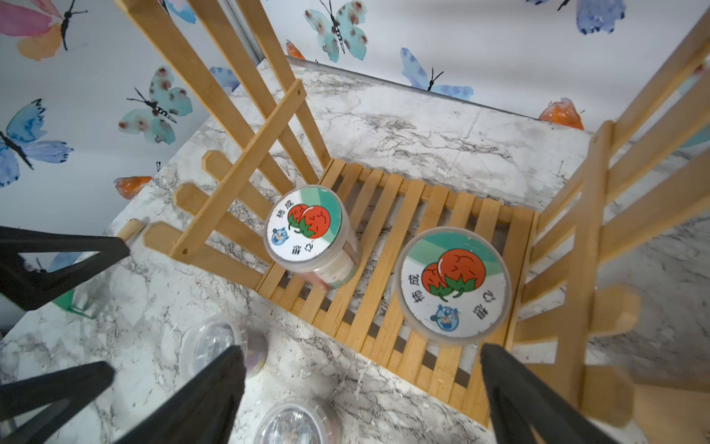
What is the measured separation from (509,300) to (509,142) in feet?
0.847

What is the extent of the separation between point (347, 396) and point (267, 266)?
0.184 metres

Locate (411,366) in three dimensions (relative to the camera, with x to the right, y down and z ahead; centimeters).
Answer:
(5.4, 13.4, 24.6)

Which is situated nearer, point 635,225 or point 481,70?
point 635,225

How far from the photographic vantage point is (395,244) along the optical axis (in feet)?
1.006

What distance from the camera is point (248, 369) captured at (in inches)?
10.63

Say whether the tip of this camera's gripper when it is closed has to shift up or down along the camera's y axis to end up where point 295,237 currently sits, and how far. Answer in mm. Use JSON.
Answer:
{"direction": "up", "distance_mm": 36}

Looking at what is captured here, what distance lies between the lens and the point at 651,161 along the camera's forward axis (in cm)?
12.8

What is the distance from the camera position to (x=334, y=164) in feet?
1.245

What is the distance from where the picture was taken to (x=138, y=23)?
15.2 centimetres

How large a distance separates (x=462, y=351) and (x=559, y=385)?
0.396 ft

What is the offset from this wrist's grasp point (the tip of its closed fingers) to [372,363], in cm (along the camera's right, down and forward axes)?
(1.7, 9.5, 17.7)

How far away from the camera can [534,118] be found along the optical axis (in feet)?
1.190

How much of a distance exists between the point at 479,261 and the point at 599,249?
0.220 ft

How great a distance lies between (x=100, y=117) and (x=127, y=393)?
0.441 meters

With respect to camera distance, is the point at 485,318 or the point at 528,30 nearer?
the point at 485,318

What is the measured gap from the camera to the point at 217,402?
8.1 cm

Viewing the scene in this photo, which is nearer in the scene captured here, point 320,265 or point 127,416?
point 320,265

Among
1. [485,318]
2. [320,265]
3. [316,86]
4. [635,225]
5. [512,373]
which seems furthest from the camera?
[316,86]

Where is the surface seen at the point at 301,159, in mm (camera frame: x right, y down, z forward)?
(-71, -74, 324)

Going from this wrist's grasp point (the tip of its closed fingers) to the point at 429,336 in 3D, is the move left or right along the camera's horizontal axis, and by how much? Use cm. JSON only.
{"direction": "right", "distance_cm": 5.2}

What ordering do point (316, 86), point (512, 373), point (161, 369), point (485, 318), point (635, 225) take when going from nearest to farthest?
point (512, 373) → point (635, 225) → point (485, 318) → point (161, 369) → point (316, 86)

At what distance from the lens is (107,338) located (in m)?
0.358

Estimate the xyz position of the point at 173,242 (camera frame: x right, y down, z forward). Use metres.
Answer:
(-0.155, 0.017, 0.210)

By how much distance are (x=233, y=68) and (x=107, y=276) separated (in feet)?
1.388

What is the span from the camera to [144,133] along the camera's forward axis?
1.686 ft

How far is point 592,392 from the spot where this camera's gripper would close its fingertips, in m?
0.110
